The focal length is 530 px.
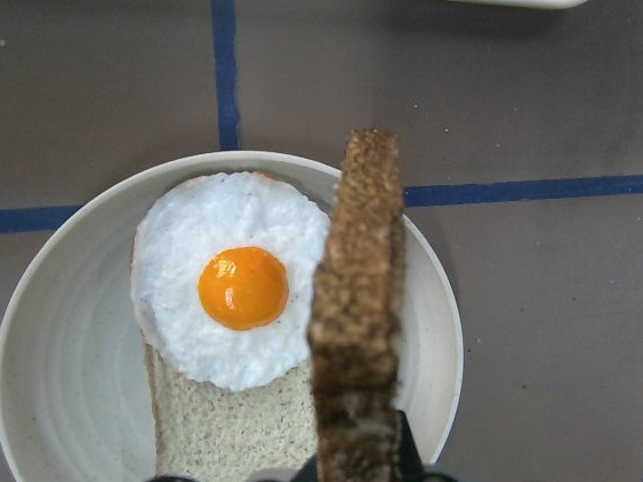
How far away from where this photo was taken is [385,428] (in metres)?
0.09

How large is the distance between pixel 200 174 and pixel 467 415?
0.627ft

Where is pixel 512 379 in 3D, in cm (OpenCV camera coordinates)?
(10.5, 7.7, 28.8)

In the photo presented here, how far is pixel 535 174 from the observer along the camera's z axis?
270 millimetres

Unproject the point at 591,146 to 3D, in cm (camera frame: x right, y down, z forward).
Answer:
(14.1, -4.9, 27.5)

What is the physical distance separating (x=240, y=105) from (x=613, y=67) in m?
0.19

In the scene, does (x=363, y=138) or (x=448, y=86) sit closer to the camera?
(x=363, y=138)

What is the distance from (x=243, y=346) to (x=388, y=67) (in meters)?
0.14

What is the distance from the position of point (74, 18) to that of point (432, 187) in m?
0.17

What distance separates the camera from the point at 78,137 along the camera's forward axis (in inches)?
8.76

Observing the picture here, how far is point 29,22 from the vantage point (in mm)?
212

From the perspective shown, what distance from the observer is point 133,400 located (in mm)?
238

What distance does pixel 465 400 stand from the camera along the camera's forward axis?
28.4 cm

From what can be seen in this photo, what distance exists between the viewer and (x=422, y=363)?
0.844ft

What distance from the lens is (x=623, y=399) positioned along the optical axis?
30.7cm

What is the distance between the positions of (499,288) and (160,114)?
0.19 m

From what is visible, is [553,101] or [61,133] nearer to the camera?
[61,133]

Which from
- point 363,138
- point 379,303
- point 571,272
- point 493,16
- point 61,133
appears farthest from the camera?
point 571,272

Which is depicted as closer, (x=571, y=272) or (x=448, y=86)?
(x=448, y=86)

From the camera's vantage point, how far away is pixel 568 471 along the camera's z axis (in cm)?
30.6

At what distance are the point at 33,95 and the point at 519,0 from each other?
0.22m

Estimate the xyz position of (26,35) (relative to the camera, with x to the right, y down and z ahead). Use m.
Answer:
(-0.117, -0.082, 0.212)

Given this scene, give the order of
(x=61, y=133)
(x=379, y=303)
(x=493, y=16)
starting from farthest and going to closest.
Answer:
(x=493, y=16)
(x=61, y=133)
(x=379, y=303)
